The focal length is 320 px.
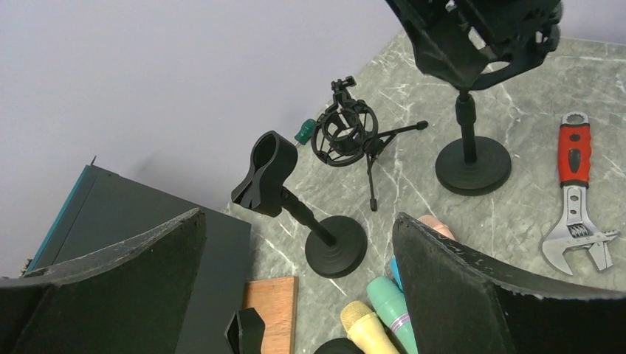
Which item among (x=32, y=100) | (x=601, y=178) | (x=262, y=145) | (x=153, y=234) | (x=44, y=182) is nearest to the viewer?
(x=153, y=234)

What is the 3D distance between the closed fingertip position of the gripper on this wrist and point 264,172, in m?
0.225

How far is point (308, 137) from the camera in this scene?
28.57 inches

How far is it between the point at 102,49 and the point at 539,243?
0.694 m

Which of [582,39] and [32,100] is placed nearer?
[32,100]

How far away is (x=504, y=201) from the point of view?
18.07 inches

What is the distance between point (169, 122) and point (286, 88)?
0.252 meters

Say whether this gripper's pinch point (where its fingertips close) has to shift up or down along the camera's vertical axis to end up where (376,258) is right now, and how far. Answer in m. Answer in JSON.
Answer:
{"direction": "down", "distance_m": 0.108}

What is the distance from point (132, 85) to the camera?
0.539 metres

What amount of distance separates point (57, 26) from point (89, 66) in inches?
2.42

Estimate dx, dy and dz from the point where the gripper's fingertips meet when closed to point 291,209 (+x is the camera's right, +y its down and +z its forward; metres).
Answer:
(-0.022, 0.023, 0.278)

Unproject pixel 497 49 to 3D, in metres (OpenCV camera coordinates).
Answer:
(0.119, -0.083, 0.202)

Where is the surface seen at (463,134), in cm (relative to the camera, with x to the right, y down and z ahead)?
(21.2, -6.2, 44.4)

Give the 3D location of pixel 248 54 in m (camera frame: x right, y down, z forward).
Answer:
(-0.125, -0.245, 0.622)

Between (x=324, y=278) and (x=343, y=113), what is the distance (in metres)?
0.270

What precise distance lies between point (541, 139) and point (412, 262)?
0.488 meters

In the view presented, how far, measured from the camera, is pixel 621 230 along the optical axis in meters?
0.380

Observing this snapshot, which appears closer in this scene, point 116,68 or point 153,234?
point 153,234

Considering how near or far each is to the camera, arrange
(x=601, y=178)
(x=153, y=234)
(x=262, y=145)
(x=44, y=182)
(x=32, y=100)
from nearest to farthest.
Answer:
(x=153, y=234) < (x=262, y=145) < (x=601, y=178) < (x=32, y=100) < (x=44, y=182)

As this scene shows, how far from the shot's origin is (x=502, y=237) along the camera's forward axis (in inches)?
17.10

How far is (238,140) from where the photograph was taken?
2.265 ft

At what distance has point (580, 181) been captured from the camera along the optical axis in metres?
0.416

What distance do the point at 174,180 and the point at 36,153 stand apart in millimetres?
222

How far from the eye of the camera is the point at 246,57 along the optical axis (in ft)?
2.042

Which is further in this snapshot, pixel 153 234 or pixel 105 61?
pixel 105 61

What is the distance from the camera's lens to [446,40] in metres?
0.208

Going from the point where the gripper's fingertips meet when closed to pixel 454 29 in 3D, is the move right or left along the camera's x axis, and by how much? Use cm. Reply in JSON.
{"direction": "right", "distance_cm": 9.9}
